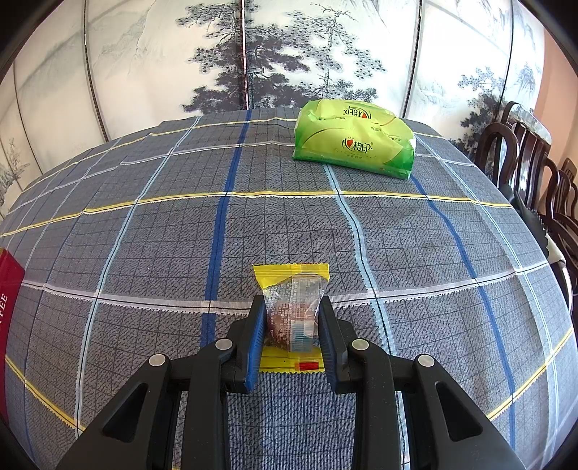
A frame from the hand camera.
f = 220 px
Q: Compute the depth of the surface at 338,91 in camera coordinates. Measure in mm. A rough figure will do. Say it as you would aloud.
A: Four hundred ninety-seven millimetres.
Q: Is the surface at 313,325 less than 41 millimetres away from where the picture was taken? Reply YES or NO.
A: NO.
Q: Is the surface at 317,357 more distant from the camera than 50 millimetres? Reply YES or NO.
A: YES.
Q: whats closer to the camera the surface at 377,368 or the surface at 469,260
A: The surface at 377,368.
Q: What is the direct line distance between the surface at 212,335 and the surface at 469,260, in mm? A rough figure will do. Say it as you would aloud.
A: Two hundred twelve millimetres.
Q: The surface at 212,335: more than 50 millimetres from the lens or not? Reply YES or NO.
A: YES.
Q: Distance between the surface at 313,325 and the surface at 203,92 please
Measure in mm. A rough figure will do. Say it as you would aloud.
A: Six hundred five millimetres.
